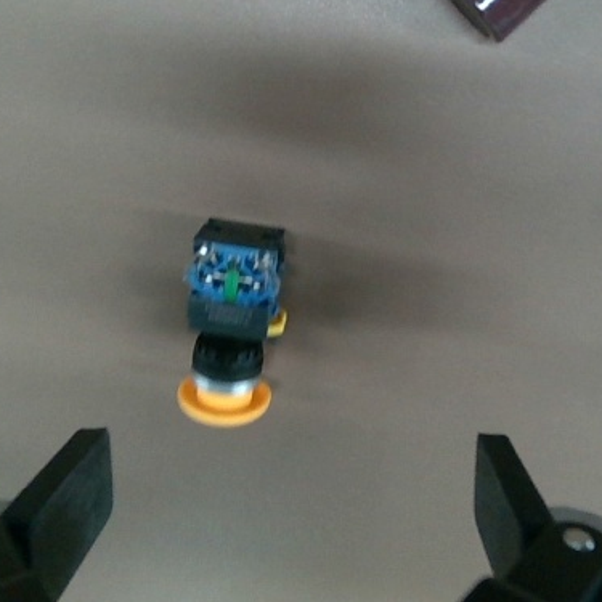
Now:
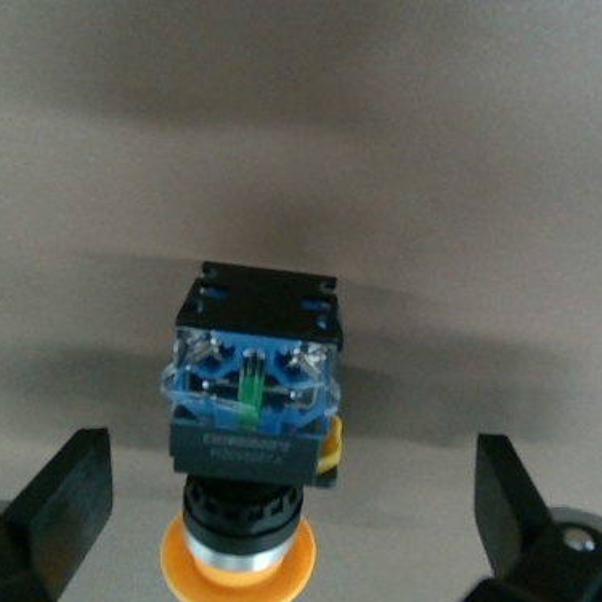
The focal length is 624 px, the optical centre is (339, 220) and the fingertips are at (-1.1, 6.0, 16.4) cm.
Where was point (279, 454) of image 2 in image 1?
[246, 319]
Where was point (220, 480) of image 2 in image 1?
[214, 336]
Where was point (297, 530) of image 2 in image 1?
[259, 378]
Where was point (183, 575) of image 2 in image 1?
[190, 400]
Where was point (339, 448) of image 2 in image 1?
[282, 323]
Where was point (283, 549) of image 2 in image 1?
[251, 386]
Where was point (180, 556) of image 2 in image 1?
[189, 389]
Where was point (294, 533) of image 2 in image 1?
[257, 378]
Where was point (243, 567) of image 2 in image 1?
[227, 390]
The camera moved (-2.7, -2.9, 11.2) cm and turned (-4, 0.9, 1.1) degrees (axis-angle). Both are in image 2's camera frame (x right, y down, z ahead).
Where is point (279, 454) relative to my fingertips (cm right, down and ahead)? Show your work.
Match in image 1: (246, 319)
Lens distortion: small
With the camera's turn undone = (246, 319) rotated by (4, -0.9, -1.1) degrees = (238, 277)
Shift in y = 277 - 454 = -177 px
Pixels from centre = 277 - 220 = 57 px
Depth = (focal length * move down - pixels from centre * move ahead) / shift = (624 * (-2.9) - 57 * 11.2) / (-177) = (-1809.6 - 638.4) / (-177) = -2448 / (-177) = 13.8 cm
Right of the camera = (x - centre x) * depth / focal length = (279 - 339) * 13.8 / 624 = -1.3 cm
Down from the camera = (y - centre y) * depth / focal length = (454 - 220) * 13.8 / 624 = 5.2 cm
Offset = (right, down, depth) - fingertips = (-1.3, 5.2, 13.8) - (-1.1, 6.0, 16.4) = (-0.2, -0.8, -2.6) cm
Would the fingertips close on that exact spot? maybe
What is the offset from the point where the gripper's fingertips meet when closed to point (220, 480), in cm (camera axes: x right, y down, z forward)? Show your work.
Match in image 1: (214, 336)
Lens distortion: small
With the camera's turn undone = (214, 336) rotated by (4, -0.9, -1.1) degrees = (207, 294)
Shift in y = 294 - 480 = -186 px
Pixels from centre = 294 - 220 = 74 px
Depth = (focal length * move down - pixels from centre * move ahead) / shift = (624 * (-2.9) - 74 * 11.2) / (-186) = (-1809.6 - 828.8) / (-186) = -2638.4 / (-186) = 14.2 cm
Right of the camera = (x - centre x) * depth / focal length = (220 - 339) * 14.2 / 624 = -2.7 cm
Down from the camera = (y - centre y) * depth / focal length = (480 - 220) * 14.2 / 624 = 5.9 cm
Offset = (right, down, depth) - fingertips = (-2.7, 5.9, 14.2) - (-1.1, 6.0, 16.4) = (-1.6, -0.1, -2.2) cm
Would the fingertips close on that exact spot? yes
